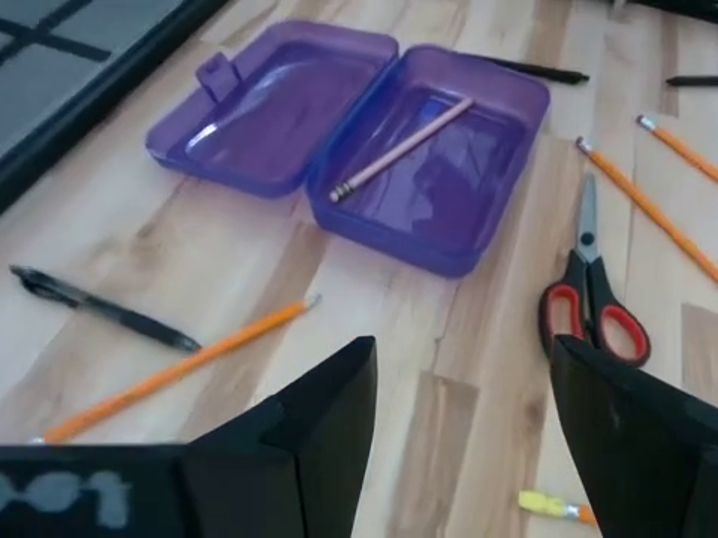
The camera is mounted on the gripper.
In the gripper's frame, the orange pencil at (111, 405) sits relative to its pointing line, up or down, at 11 cm down.
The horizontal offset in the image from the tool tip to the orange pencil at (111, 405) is 19 cm to the left.
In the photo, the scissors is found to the right of the gripper.
